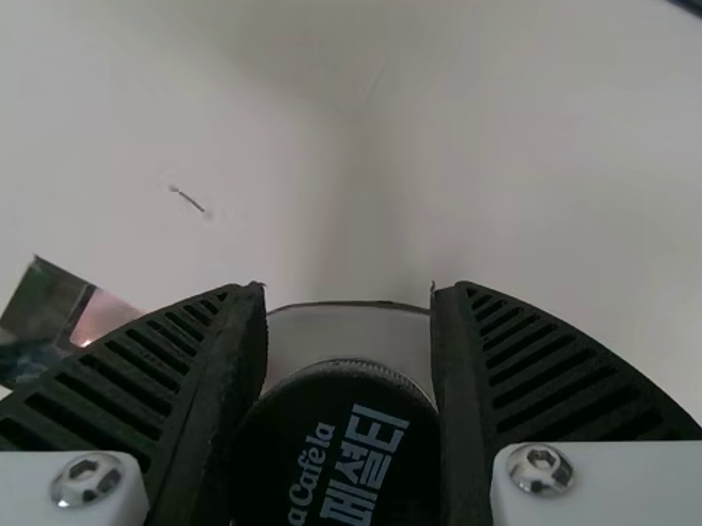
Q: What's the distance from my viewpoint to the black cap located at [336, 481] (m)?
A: 0.093 m.
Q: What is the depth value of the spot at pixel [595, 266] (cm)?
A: 26.6 cm.
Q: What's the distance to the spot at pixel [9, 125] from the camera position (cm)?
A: 27.3 cm.
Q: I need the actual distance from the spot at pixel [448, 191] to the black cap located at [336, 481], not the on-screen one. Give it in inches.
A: 7.7 in.
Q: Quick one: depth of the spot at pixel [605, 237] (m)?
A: 0.266 m.
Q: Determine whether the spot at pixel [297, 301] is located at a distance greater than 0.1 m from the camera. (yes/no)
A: Yes.
